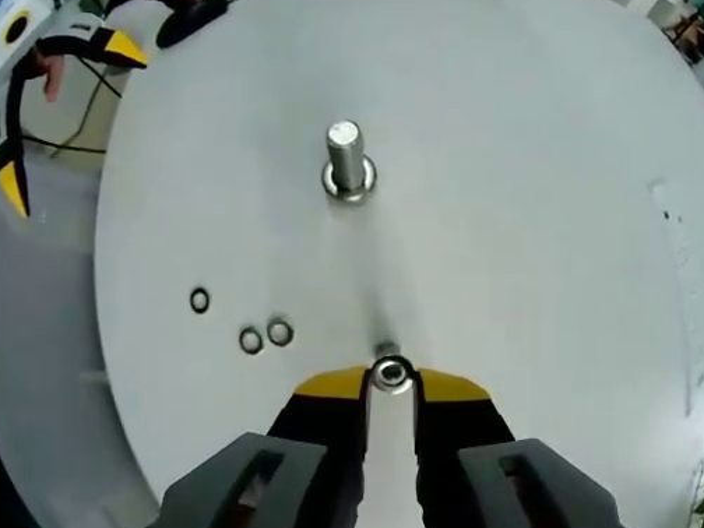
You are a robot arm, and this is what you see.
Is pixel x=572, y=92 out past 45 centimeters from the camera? no
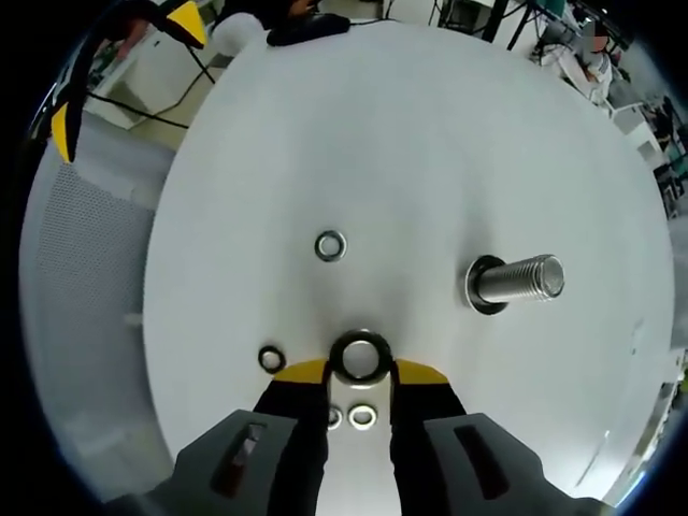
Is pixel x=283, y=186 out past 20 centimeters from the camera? no
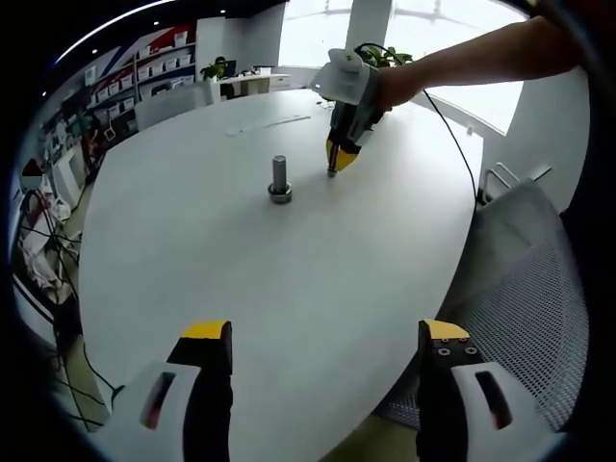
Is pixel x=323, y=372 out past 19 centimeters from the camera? no
